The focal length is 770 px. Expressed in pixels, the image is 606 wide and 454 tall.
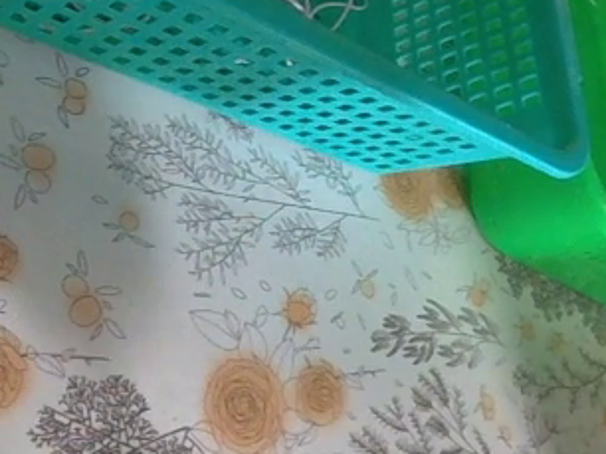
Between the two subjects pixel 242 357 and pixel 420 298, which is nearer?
pixel 242 357

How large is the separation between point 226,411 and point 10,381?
88 millimetres

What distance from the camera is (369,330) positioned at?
1.244 ft

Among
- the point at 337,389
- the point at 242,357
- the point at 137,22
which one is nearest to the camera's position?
the point at 137,22

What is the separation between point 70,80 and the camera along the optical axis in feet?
1.023

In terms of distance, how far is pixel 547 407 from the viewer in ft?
1.491

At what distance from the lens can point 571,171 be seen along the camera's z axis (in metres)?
0.341

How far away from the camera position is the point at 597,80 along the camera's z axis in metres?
0.641

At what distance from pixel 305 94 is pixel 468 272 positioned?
0.597 feet

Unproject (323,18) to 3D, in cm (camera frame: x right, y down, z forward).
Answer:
(1.2, -11.6, 42.6)

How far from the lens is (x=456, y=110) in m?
0.296

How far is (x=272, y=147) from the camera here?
14.77 inches

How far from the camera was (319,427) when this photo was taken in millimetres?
341

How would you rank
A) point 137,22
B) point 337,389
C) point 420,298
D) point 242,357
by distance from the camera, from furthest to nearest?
point 420,298
point 337,389
point 242,357
point 137,22

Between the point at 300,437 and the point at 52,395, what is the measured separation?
111 millimetres

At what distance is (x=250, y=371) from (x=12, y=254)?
10.9cm

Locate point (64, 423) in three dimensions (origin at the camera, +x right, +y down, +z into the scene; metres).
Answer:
(-0.082, 0.068, 0.269)

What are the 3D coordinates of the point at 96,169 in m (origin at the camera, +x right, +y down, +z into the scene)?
(-0.083, -0.023, 0.308)

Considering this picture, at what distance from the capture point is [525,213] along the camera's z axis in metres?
0.424

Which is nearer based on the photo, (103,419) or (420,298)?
(103,419)

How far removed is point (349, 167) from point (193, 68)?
12.7cm

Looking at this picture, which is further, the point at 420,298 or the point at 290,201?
the point at 420,298

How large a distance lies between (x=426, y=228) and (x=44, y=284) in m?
0.226
